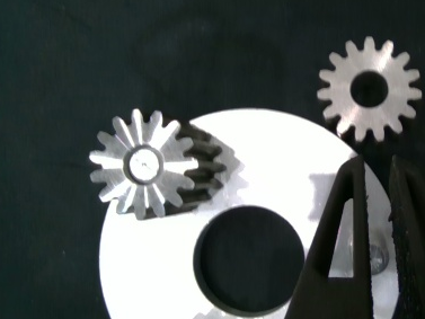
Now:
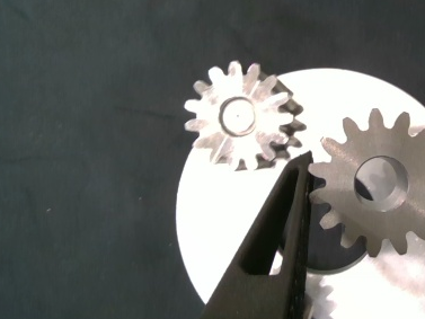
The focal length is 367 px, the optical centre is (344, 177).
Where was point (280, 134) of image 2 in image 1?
[187, 179]
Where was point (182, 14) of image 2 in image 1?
[98, 64]
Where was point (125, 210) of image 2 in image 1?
[48, 265]
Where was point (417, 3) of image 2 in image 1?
[329, 39]
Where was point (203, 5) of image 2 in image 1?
[119, 54]
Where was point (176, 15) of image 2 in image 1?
[93, 66]
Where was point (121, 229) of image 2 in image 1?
[43, 286]
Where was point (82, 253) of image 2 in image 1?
[1, 315]
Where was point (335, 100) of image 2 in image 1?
[252, 139]
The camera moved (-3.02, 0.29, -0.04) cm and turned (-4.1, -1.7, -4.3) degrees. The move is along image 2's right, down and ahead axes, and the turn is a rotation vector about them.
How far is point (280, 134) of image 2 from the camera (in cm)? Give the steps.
In image 1: (187, 179)
Lens distortion: small
With the camera's turn undone = (187, 179) rotated by (4.1, 1.7, 4.3) degrees = (200, 142)
Parallax in x = 200 - 280 = -80 px
Pixels from centre = 200 - 344 = -144 px
Depth = (focal length * move right - pixels from centre * move ahead) / parallax = (367 * (-3.02) - (-144) * (-0.04)) / (-80) = (-1108.34 - 5.76) / (-80) = -1114.1 / (-80) = 13.9 cm
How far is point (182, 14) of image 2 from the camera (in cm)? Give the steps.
In image 1: (98, 64)
Lens distortion: small
With the camera's turn undone = (98, 64) rotated by (4.1, 1.7, 4.3) degrees = (117, 19)
Parallax in x = 117 - 182 = -65 px
Pixels from centre = 117 - 344 = -227 px
Depth = (focal length * move right - pixels from centre * move ahead) / parallax = (367 * (-3.02) - (-227) * (-0.04)) / (-65) = (-1108.34 - 9.08) / (-65) = -1117.42 / (-65) = 17.2 cm
